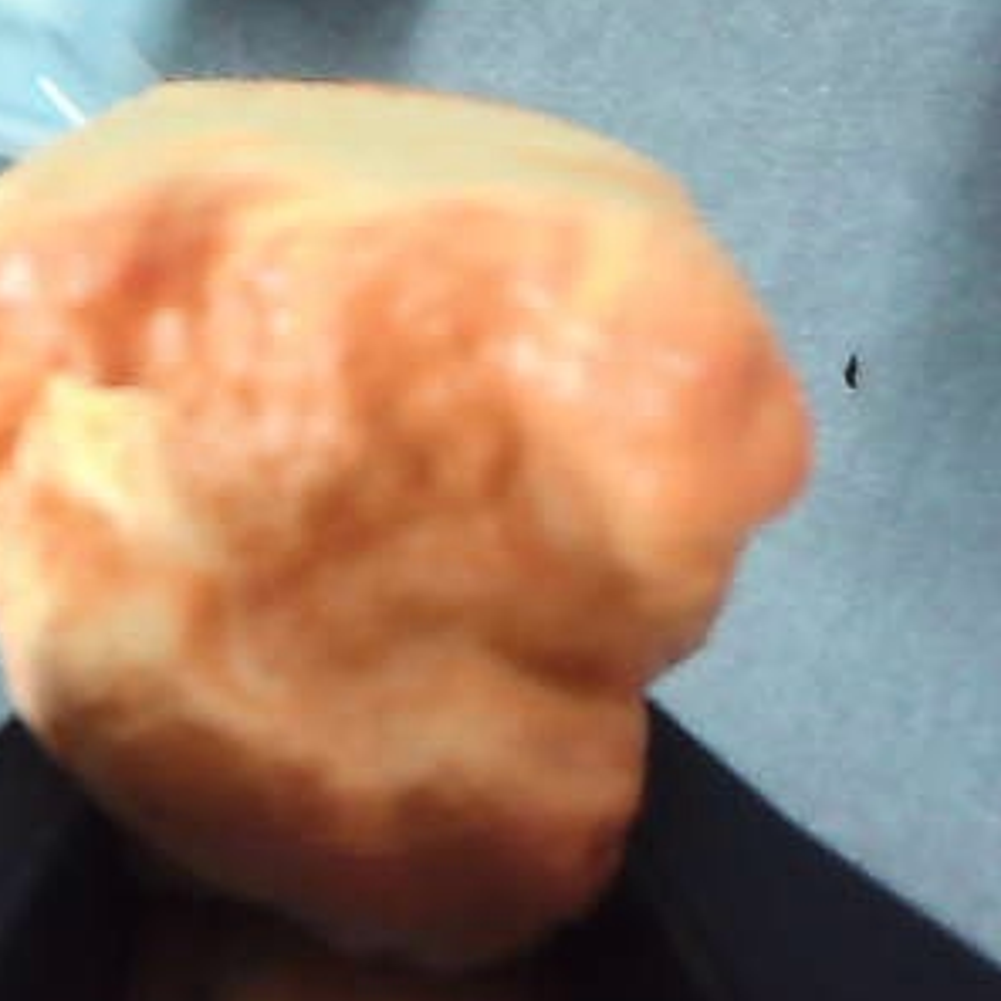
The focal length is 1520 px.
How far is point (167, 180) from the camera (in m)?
0.083
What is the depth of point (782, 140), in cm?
27.6
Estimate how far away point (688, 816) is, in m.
0.085
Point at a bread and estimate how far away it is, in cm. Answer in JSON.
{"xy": [353, 519], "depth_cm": 7.4}
